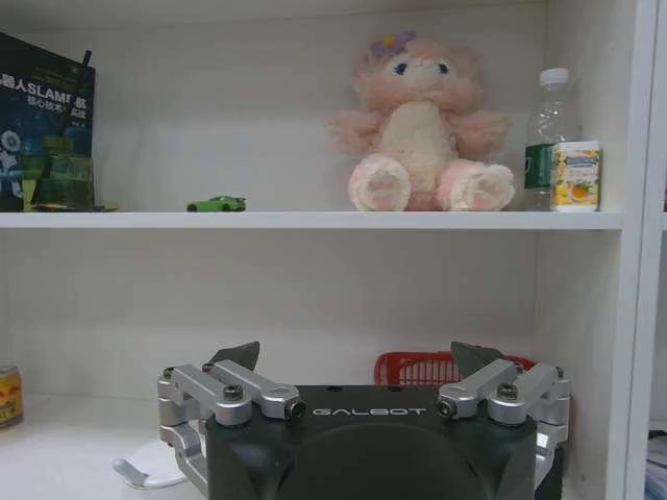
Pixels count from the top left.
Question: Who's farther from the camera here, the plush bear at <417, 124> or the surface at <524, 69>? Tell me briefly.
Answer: The surface at <524, 69> is more distant.

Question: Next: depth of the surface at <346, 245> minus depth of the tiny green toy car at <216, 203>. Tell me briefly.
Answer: Just about 5.3 inches.

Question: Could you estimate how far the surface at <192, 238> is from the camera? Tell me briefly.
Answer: About 28.7 inches from the camera.

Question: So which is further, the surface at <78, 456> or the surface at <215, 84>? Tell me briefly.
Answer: That's the surface at <215, 84>.

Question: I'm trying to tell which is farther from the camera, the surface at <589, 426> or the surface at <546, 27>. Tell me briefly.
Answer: The surface at <546, 27> is more distant.

